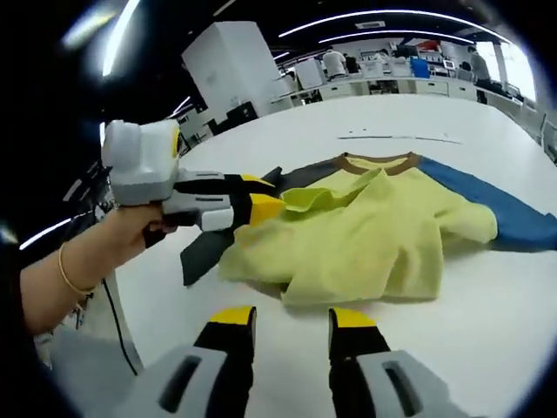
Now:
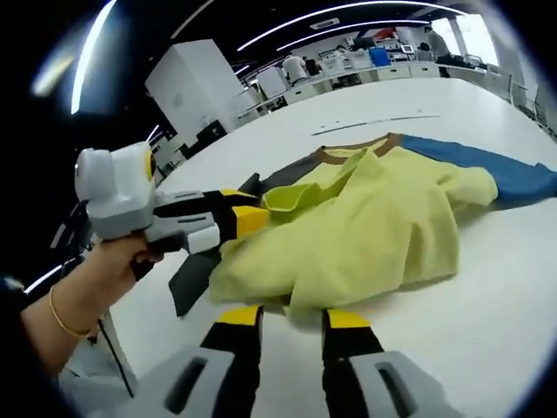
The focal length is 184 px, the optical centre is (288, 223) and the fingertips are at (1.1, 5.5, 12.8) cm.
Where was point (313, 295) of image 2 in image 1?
[307, 289]
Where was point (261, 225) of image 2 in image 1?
[275, 216]
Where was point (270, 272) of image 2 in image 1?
[275, 261]
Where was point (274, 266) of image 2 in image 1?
[280, 257]
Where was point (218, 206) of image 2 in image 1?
[237, 191]
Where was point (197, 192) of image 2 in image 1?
[218, 173]
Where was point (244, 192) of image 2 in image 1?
[264, 180]
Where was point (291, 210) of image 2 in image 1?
[304, 211]
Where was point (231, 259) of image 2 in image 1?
[242, 243]
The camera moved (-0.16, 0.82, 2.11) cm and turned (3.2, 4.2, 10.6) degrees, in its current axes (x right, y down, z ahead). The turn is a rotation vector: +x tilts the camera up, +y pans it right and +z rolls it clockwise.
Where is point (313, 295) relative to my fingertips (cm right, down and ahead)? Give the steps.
Same point in image 1: (307, 289)
Lens distortion: small
With the camera's turn undone = (307, 289) rotated by (-3.2, -4.2, -10.6) degrees = (307, 297)
Shift in x = 307 - 313 = -6 px, too small to triangulate
Depth by eye ~ 11.6 cm
Right of the camera ~ 1.6 cm
Down from the camera ~ 4.8 cm
From the fingertips = (right, down, depth) - fingertips = (1.6, 4.8, 11.6) - (1.1, 5.5, 12.8) = (0.5, -0.7, -1.2) cm
Between the fingers? yes
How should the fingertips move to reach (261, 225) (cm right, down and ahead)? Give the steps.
Same point in image 1: (275, 216)
Lens distortion: small
With the camera's turn undone = (275, 216) rotated by (-3.2, -4.2, -10.6) degrees = (261, 230)
Shift in y = 230 - 225 = 5 px, too small to triangulate
Depth by eye ~ 18.5 cm
Right of the camera = (x - centre x) * depth / focal length = (261 - 288) * 18.5 / 184 = -2.7 cm
Down from the camera = (y - centre y) * depth / focal length = (225 - 223) * 18.5 / 184 = 0.2 cm
From the fingertips = (right, down, depth) - fingertips = (-2.7, 0.2, 18.5) - (1.1, 5.5, 12.8) = (-3.8, -5.3, 5.7) cm
Between the fingers? no
